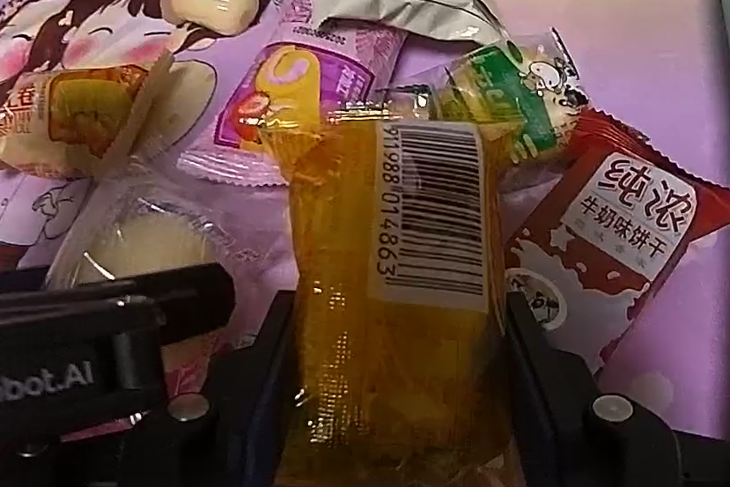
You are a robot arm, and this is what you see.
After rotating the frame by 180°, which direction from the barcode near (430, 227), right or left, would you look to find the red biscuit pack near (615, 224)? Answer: left
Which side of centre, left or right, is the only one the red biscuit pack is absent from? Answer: left
